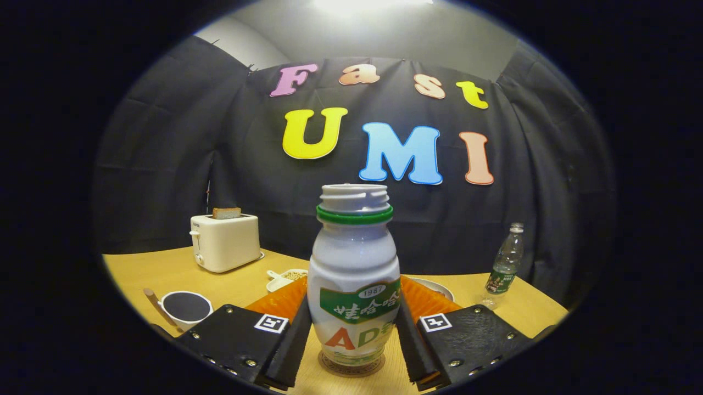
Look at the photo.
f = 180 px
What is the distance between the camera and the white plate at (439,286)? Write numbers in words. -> Thirty-six centimetres.
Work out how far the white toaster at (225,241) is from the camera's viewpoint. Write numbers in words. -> Thirty-seven centimetres.
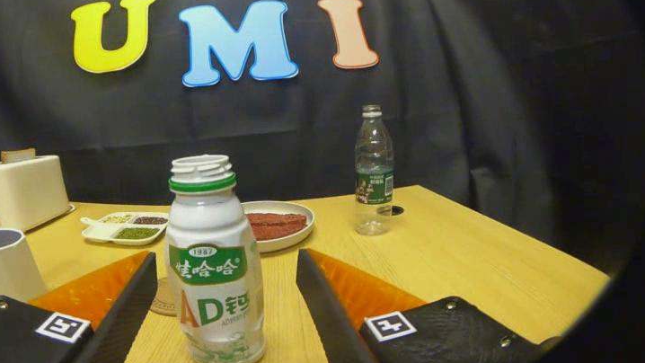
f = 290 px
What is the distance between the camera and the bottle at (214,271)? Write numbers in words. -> Fifteen centimetres.
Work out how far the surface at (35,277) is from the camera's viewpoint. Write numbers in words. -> Seventeen centimetres.
